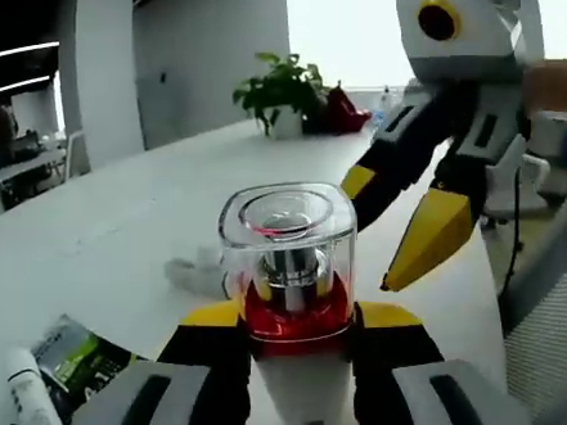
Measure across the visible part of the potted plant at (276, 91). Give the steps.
Physical span ≈ 29.2 cm
Edges: (253, 77), (316, 115)
Span in the image = √((316 - 253)² + (115 - 77)²) = 74 px
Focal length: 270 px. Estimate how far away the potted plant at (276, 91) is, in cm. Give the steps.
Distance = focal length × physical span / span in the image = 270 × 29.2 / 74 = 106.5 cm
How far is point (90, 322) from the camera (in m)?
0.198
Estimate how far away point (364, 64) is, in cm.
227.1
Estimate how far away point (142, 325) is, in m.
0.211
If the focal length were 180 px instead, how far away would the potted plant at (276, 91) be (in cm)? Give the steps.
Distance = focal length × physical span / span in the image = 180 × 29.2 / 74 = 71.0 cm
